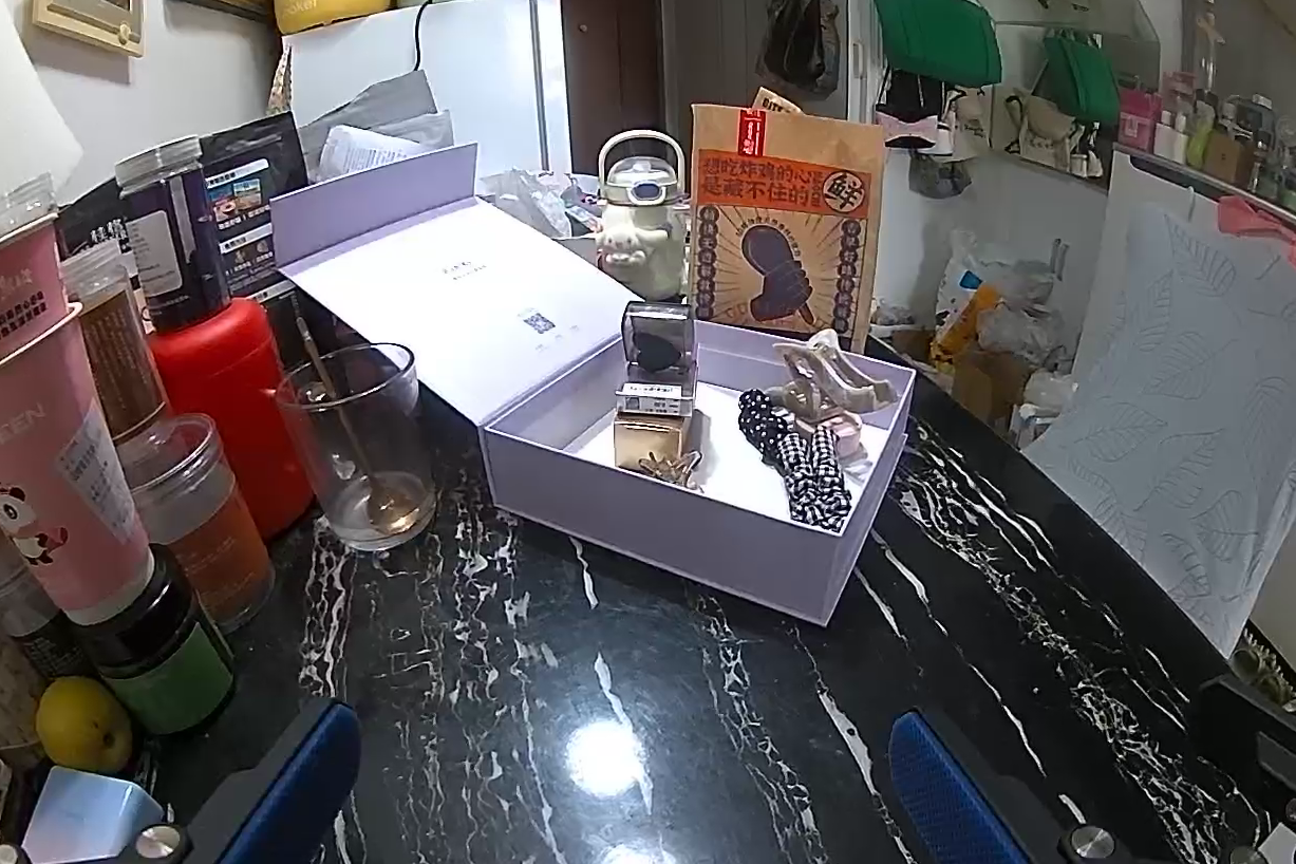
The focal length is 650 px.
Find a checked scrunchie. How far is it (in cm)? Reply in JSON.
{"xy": [819, 500], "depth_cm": 36.4}
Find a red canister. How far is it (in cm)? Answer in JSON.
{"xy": [220, 365], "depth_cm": 32.9}
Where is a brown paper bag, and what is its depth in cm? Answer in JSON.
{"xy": [783, 189], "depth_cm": 44.7}
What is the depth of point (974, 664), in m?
0.295
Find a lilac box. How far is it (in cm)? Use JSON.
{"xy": [513, 327], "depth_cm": 45.1}
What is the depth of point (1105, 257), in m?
1.329
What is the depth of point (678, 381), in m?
0.425
